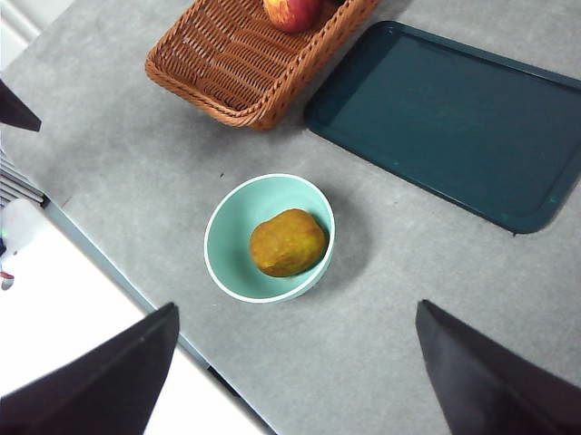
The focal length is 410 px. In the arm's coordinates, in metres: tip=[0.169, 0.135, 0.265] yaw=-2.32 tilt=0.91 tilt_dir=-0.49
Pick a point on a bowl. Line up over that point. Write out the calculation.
Bowl: at (265, 195)
Going straight down, the gripper lands at: (392, 391)
Offset right in the image ≈ -0.096 m
Offset up in the image ≈ 0.171 m
Image right, in the arm's axes = (cos(yaw), sin(yaw)) = (cos(-2.32), sin(-2.32)) = (-0.681, -0.732)
Image up, in the arm's axes = (-sin(yaw), cos(yaw)) = (0.732, -0.681)
Move = offset right · image right + offset up · image up = -0.096 · (-0.681, -0.732) + 0.171 · (0.732, -0.681) = (0.191, -0.046) m
Goal = tip + move = (0.169, 0.135) + (0.191, -0.046) = (0.360, 0.089) m
Distance to move = √(0.191² + (-0.046)²) = 0.196 m
Lined up to begin with (within 0.02 m)? 0.196 ≥ 0.02, so no
